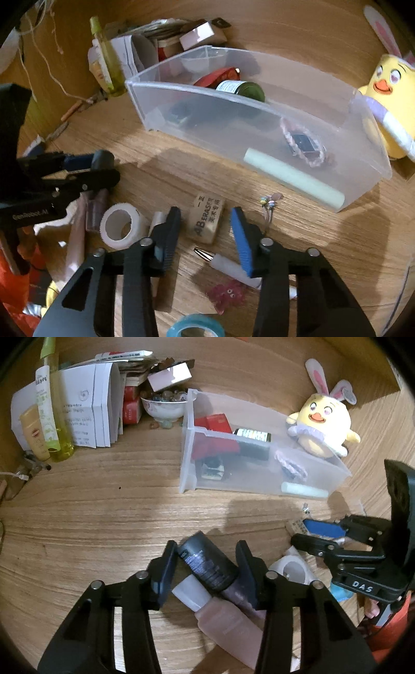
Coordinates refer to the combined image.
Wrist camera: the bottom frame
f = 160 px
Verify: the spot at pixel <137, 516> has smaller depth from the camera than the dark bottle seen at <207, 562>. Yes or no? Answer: no
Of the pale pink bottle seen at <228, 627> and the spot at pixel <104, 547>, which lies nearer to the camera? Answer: the pale pink bottle seen at <228, 627>
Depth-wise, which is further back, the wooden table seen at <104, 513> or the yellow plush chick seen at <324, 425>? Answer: the yellow plush chick
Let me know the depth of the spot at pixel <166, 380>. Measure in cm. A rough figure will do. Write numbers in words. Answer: twenty centimetres
